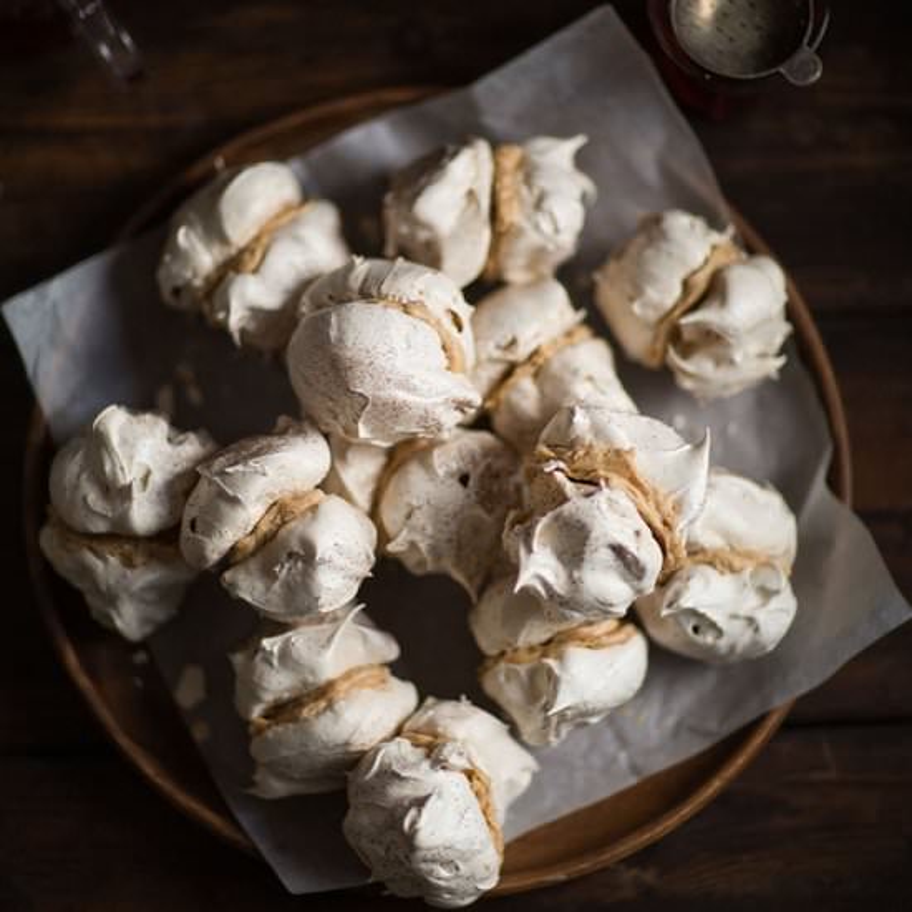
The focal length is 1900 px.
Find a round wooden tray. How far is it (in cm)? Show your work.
Position in the image: (151, 705)
Endpoints: (38, 413), (708, 798)
Size in the image = √((708 - 38)² + (798 - 413)²) = 773 px
Real size ≈ 28.4 cm
Distance = focal length × real size / size in the image = 1900 × 28.4 / 773 = 69.8 cm
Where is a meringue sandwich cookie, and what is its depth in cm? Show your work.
Position in the image: (730, 577)
Endpoints: (698, 659), (765, 488)
Size in the image = √((765 - 698)² + (659 - 488)²) = 184 px
Real size ≈ 6.5 cm
Distance = focal length × real size / size in the image = 1900 × 6.5 / 184 = 67.1 cm
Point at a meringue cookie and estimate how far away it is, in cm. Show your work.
Position in the image: (604, 509)
Endpoints: (551, 606), (657, 422)
Size in the image = √((657 - 551)² + (606 - 422)²) = 212 px
Real size ≈ 7.0 cm
Distance = focal length × real size / size in the image = 1900 × 7.0 / 212 = 62.7 cm
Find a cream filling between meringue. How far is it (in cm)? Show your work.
Position in the image: (629, 485)
Endpoints: (539, 445), (685, 546)
Size in the image = √((685 - 539)² + (546 - 445)²) = 178 px
Real size ≈ 5.9 cm
Distance = focal length × real size / size in the image = 1900 × 5.9 / 178 = 63.0 cm
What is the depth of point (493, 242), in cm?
69.6
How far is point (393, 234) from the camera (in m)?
0.690
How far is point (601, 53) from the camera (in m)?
0.731
